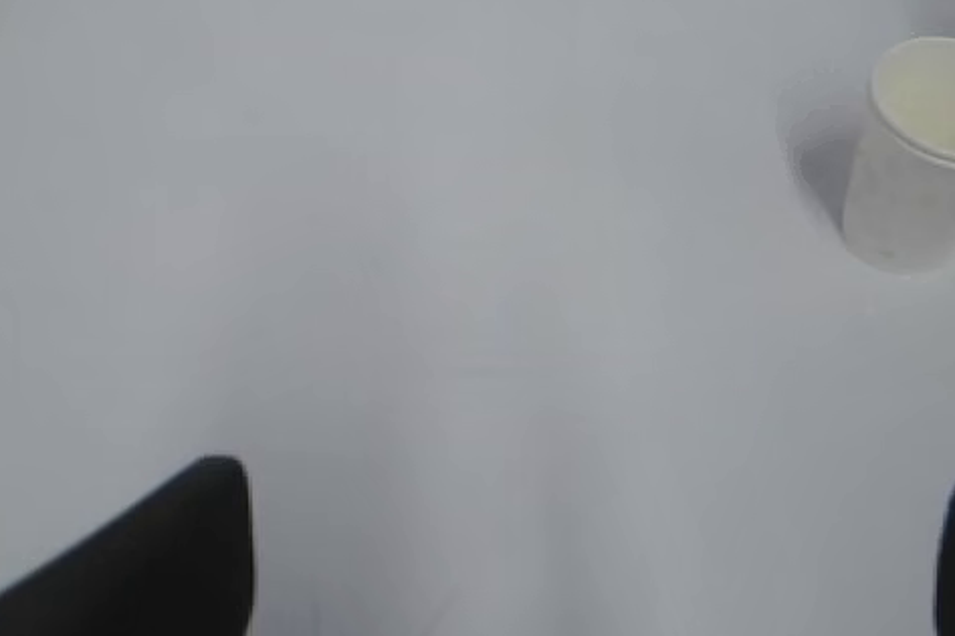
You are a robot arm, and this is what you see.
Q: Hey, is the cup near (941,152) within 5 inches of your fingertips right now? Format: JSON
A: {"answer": false}
